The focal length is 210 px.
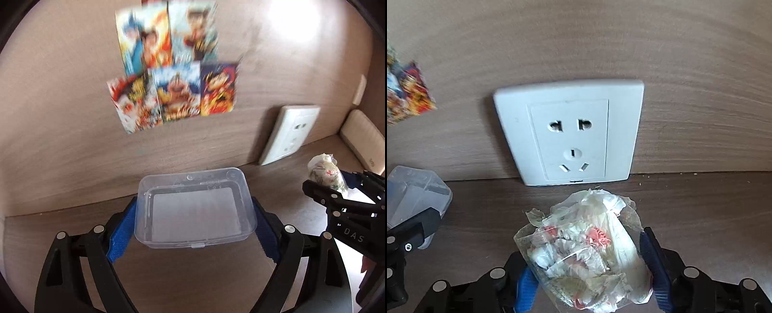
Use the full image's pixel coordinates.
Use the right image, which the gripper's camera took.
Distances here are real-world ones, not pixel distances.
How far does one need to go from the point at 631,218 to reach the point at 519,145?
83mm

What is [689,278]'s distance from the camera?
0.064m

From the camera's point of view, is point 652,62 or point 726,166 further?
point 726,166

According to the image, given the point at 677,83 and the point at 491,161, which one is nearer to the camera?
the point at 677,83

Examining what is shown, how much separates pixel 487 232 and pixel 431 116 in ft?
0.319

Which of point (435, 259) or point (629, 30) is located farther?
point (435, 259)

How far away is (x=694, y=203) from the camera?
14.3cm

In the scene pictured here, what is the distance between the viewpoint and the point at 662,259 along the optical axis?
80mm

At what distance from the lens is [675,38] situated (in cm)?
8.9

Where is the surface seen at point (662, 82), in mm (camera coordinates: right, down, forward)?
(47, -45, 109)

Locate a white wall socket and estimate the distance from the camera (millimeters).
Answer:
(568,130), 124 millimeters

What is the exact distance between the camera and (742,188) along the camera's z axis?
0.148 metres

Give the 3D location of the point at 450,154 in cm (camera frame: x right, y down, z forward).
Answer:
(-10.9, -0.5, 15.1)

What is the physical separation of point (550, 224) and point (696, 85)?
0.114 metres

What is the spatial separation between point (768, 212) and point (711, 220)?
0.240ft

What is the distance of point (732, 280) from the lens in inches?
3.73

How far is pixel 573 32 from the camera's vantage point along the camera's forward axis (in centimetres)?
9.2

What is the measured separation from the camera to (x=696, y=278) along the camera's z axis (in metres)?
0.063
